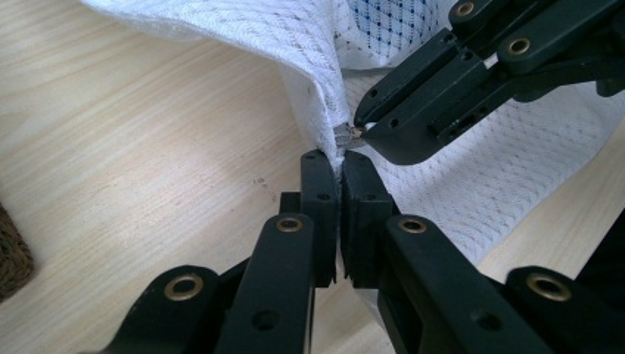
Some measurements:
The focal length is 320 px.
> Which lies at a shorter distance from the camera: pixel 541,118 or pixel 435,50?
Of pixel 541,118 and pixel 435,50, the lower depth value goes to pixel 435,50.
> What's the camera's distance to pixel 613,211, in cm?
The range from the camera to pixel 613,211 is 17.6 cm.
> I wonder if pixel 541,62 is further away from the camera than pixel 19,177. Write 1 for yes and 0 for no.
0
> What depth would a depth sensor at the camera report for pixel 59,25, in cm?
The camera is separated from pixel 59,25 by 18.2 cm.
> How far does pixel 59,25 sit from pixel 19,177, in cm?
Taking depth into account, pixel 19,177 and pixel 59,25 are 9.5 cm apart.
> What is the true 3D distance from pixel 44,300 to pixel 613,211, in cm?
Going straight from pixel 44,300 to pixel 613,211 covers 28.1 cm.
